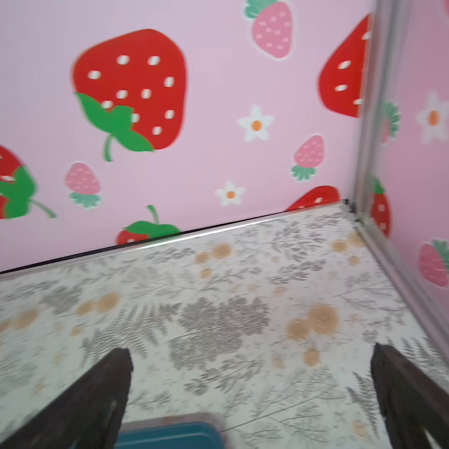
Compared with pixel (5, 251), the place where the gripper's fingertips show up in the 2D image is lower.
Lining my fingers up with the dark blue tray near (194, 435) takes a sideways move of 7 centimeters to the left.
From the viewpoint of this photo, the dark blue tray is 28 centimeters away.
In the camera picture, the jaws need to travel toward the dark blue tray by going down.
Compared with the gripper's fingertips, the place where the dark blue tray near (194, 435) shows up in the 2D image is lower.
